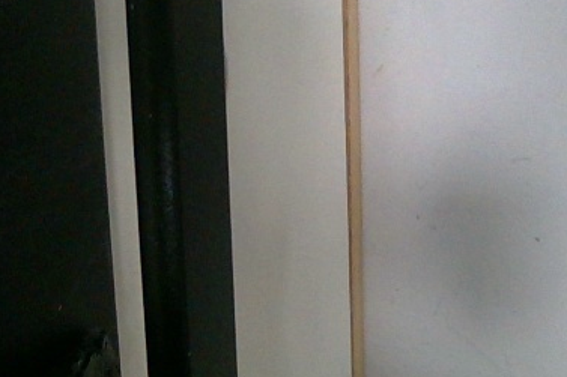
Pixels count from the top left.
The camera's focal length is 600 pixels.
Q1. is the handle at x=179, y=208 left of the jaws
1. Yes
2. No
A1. 1.

